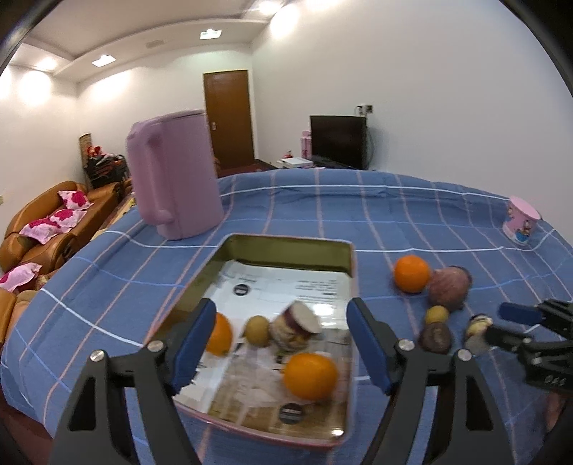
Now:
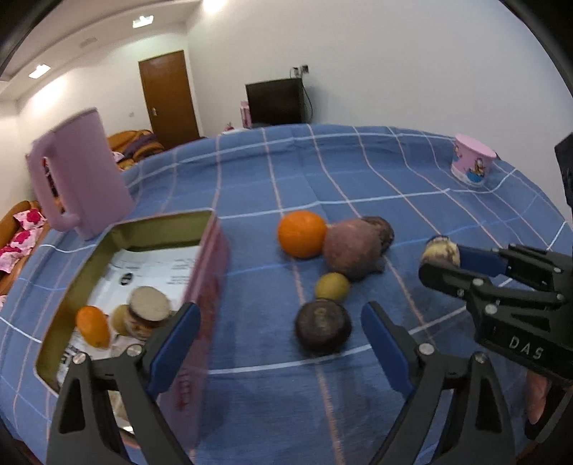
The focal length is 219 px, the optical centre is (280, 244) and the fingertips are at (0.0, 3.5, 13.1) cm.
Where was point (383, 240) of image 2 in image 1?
[465, 285]
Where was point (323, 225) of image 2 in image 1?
[429, 269]
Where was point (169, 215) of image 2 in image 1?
[299, 238]
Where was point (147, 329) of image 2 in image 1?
[302, 340]
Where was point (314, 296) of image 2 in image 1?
[425, 323]
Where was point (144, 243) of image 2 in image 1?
[256, 258]
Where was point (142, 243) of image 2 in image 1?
[254, 258]
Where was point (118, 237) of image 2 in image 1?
[232, 247]
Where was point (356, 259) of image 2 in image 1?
[455, 297]
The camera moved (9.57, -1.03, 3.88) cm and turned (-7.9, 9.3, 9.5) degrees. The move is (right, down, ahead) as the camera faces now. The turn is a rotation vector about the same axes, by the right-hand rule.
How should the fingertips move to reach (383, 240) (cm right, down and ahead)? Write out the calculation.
In image 1: (465, 285)
Lens distortion: too large to triangulate
Estimated depth ≈ 18.3 cm
Right of the camera ≈ 9.3 cm
Down from the camera ≈ -0.4 cm
From the fingertips = (right, down, depth) - fingertips = (9.3, -0.4, 18.3) - (0.0, 3.5, 13.1) = (9.3, -3.9, 5.2) cm
If I closed now, would that point be between the fingertips? no
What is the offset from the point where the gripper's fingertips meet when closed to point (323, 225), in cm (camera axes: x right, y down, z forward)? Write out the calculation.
In image 1: (429, 269)
Lens distortion: too large to triangulate
Estimated depth ≈ 19.4 cm
Right of the camera = (x - centre x) × depth / focal length = (323 - 280) × 19.4 / 219 = 3.8 cm
Down from the camera = (y - centre y) × depth / focal length = (225 - 244) × 19.4 / 219 = -1.7 cm
From the fingertips = (right, down, depth) - fingertips = (3.8, -1.7, 19.4) - (0.0, 3.5, 13.1) = (3.8, -5.2, 6.3) cm
If I closed now, would that point be between the fingertips? no
